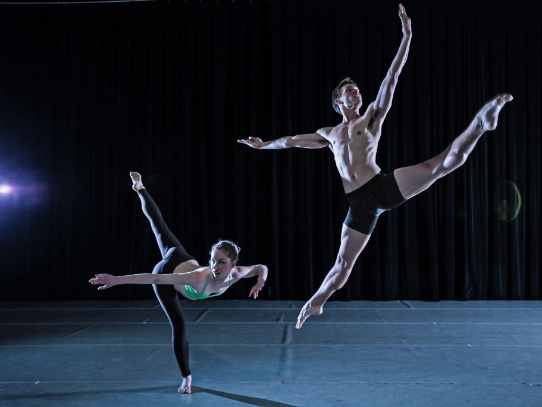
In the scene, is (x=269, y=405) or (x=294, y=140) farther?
(x=269, y=405)

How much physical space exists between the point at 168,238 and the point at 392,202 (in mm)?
2340

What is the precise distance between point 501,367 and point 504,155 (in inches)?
194

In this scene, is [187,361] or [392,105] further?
[392,105]

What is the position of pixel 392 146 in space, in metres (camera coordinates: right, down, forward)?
(2.07, -0.97, 8.90)

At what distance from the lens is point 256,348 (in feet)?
19.0

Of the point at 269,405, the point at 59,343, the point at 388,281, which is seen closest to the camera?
the point at 269,405

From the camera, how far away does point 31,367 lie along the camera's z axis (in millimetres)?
5180

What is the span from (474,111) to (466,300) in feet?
10.5

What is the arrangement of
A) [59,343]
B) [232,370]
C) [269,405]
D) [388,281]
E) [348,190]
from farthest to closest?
[388,281] > [59,343] > [232,370] > [269,405] > [348,190]

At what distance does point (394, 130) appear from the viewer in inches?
351

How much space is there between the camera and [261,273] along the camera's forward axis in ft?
12.4

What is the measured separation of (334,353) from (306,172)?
156 inches

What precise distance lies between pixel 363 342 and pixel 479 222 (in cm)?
402

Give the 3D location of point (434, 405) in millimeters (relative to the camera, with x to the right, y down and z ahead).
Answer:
(1252, 1543, 4011)

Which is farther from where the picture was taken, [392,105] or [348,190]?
[392,105]

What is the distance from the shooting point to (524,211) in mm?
8808

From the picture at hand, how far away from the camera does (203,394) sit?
4.43m

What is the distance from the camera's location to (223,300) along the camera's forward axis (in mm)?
9135

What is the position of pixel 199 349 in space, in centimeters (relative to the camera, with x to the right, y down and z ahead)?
(-80, 161, 585)

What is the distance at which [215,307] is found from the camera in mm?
8504

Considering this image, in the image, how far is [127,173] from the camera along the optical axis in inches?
367

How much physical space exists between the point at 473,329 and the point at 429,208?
2.68 meters
